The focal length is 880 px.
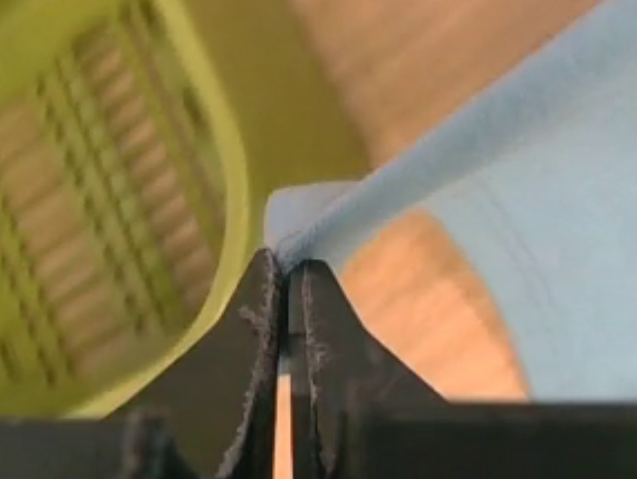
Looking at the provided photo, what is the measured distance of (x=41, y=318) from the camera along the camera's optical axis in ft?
1.77

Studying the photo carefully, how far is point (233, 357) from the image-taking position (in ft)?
0.33

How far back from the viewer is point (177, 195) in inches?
19.60

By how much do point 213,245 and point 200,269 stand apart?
0.054 feet

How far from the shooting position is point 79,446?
0.112 feet

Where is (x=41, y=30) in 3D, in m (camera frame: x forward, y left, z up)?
(0.521, 0.168, 0.127)

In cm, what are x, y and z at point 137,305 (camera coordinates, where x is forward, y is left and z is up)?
(51.0, 10.5, -3.7)

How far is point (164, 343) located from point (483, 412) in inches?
18.97

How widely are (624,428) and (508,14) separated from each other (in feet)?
1.37

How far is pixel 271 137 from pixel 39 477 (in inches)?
11.96

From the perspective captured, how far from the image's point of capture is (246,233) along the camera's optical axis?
0.969 ft

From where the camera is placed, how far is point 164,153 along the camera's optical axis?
0.50m

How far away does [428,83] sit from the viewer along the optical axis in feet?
1.46

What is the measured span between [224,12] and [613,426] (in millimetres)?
334

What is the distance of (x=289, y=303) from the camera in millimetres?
132

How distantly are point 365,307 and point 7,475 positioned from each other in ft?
1.42

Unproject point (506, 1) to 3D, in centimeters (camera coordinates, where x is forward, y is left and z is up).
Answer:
(42.7, -9.3, 11.8)

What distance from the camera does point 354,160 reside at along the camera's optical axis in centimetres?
42.5
